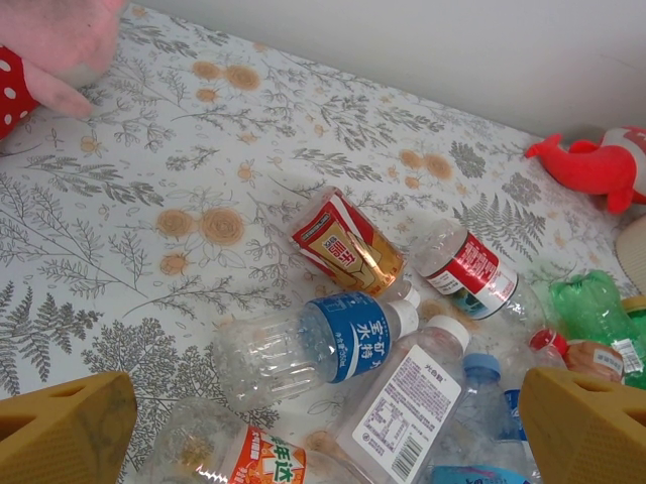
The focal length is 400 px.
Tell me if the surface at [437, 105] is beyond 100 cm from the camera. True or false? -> False
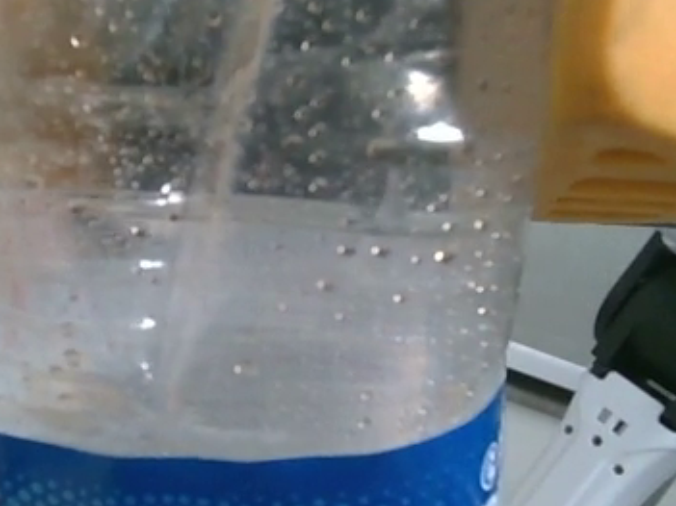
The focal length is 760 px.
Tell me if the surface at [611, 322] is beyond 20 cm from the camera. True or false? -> True
